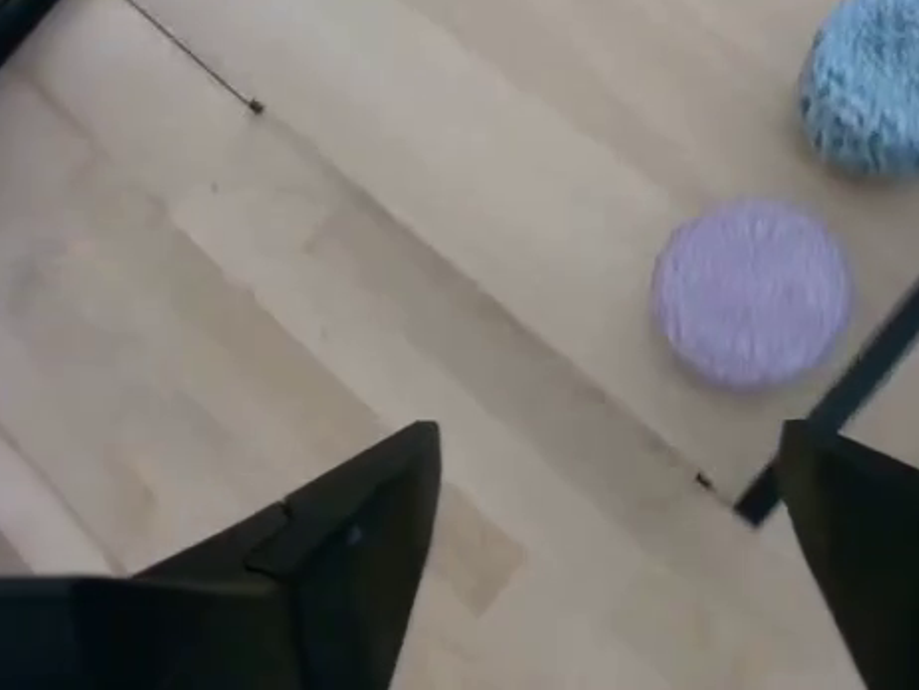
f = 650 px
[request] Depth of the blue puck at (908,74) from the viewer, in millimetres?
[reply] 211 millimetres
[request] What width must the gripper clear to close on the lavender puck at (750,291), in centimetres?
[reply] 6.2 centimetres
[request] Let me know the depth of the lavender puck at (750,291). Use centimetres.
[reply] 20.5 centimetres
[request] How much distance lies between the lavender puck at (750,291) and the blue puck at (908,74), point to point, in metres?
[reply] 0.091 metres
